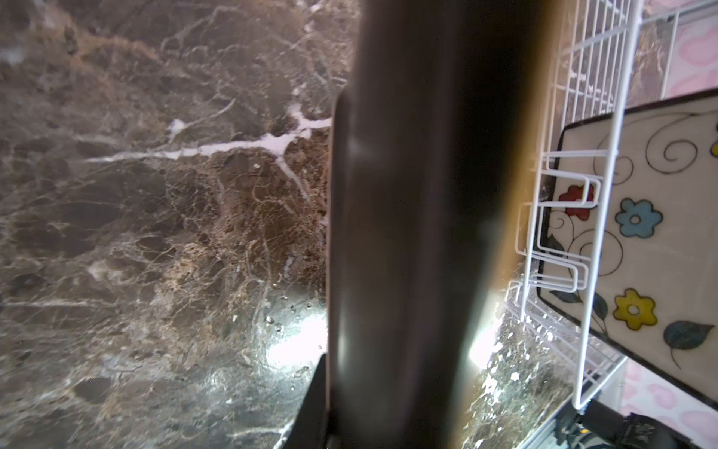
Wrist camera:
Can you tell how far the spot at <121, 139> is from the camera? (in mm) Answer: Looks like 137 millimeters.
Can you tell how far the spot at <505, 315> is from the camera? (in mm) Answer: Looks like 362 millimeters.
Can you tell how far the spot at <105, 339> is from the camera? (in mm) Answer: Looks like 146 millimeters.
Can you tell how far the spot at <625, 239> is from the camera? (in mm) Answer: Looks like 247 millimeters.
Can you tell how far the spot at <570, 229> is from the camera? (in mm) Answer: Looks like 300 millimeters.
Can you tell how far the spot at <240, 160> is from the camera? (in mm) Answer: Looks like 167 millimeters.
